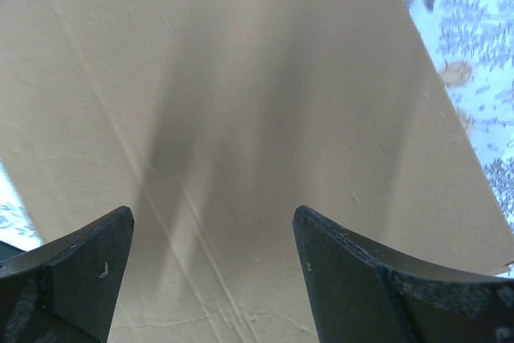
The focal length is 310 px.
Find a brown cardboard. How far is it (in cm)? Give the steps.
Position in the image: (212, 113)
Endpoints: (8, 171), (482, 171)
Apparent span = 482 − 8 = 474 px
True span ≈ 28.1 cm
Distance from the camera = focal length × true span ÷ apparent span = 310 × 28.1 ÷ 474 = 18.4 cm
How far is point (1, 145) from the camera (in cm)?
16.1
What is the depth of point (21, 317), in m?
0.065
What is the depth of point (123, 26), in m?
0.168
